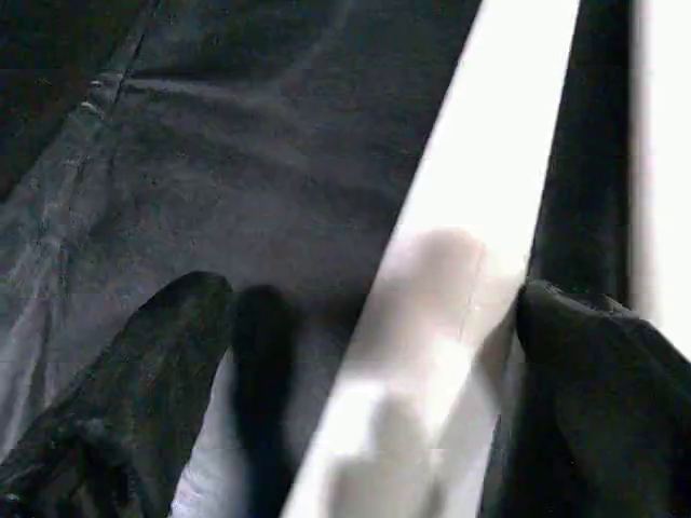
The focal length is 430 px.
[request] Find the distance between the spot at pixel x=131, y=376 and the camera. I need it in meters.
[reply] roughly 0.061 m
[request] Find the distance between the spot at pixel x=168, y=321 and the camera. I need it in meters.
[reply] roughly 0.074 m
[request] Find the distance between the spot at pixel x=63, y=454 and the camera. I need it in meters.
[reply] roughly 0.050 m
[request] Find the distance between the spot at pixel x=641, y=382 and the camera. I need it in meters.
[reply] roughly 0.066 m
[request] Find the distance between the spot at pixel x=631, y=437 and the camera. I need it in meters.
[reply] roughly 0.068 m
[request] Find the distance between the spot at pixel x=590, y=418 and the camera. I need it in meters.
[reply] roughly 0.077 m
